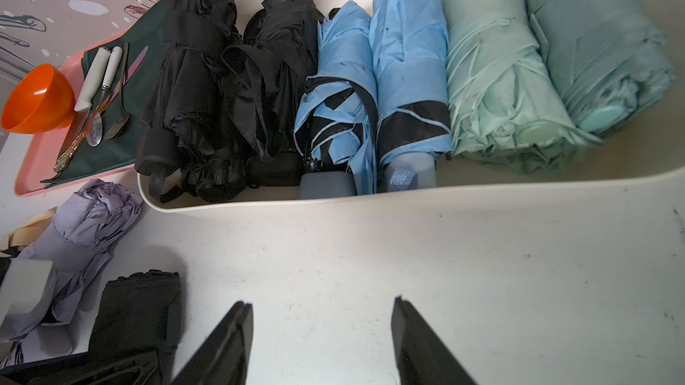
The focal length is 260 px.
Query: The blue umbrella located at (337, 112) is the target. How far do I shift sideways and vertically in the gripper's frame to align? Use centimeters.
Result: It's 1.1 centimetres right and 3.6 centimetres up in the gripper's frame.
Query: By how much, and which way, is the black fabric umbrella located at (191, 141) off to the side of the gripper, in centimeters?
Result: Close to 9.8 centimetres left.
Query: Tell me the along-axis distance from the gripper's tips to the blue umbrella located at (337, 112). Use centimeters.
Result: Approximately 12.4 centimetres.
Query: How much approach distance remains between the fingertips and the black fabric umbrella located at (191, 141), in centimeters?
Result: The black fabric umbrella located at (191, 141): 12.0 centimetres.
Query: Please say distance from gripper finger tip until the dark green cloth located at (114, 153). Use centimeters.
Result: I estimate 39.8 centimetres.
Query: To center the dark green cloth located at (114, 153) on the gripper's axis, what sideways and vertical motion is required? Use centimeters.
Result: Shift 29.0 centimetres left and 5.9 centimetres down.
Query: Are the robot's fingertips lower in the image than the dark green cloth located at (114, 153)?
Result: Yes.
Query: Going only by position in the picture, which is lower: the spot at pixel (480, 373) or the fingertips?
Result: The spot at pixel (480, 373) is lower in the picture.
